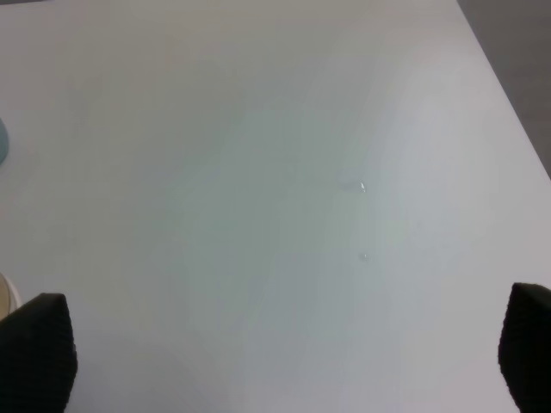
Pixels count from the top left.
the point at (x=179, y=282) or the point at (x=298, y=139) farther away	point at (x=298, y=139)
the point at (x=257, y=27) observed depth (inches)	22.0
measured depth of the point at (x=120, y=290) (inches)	14.3
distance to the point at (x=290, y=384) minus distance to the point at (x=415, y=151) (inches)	-5.3
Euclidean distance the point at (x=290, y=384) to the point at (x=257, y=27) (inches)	14.9
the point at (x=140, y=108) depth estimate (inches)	18.7
